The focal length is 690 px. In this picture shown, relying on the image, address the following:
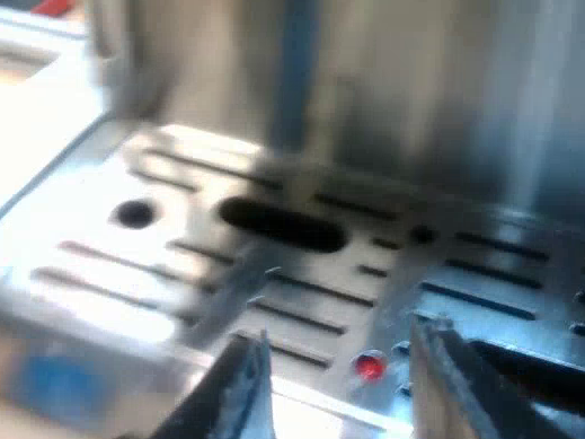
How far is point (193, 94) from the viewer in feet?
1.015

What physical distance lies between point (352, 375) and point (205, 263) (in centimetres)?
7.4

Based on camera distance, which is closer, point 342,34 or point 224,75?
point 342,34

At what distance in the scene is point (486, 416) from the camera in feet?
0.297

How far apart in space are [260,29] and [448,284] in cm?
12.2

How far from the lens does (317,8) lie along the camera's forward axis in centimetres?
25.6

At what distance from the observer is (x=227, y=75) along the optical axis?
29.4cm

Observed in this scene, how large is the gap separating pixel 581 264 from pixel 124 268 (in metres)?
0.172

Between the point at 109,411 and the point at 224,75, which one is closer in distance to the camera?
the point at 109,411

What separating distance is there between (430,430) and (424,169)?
0.177 m

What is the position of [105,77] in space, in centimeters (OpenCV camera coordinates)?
(-8.0, -6.1, 30.5)

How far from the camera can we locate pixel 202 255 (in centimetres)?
26.6

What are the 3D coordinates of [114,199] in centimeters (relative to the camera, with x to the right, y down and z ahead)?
(-7.3, -0.8, 29.0)

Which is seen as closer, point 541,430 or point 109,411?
point 541,430

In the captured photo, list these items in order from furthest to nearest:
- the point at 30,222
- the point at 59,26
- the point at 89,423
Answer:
the point at 59,26 > the point at 30,222 > the point at 89,423

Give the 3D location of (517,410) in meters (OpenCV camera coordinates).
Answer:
(0.031, 0.026, 0.092)

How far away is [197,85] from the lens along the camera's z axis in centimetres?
30.4

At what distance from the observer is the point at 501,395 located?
96mm

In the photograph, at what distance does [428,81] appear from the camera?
0.258 meters

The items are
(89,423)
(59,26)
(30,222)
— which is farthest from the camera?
(59,26)

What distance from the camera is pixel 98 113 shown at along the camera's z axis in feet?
1.116

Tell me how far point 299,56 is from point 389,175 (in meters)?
0.062

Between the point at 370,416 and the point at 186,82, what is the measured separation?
168 millimetres
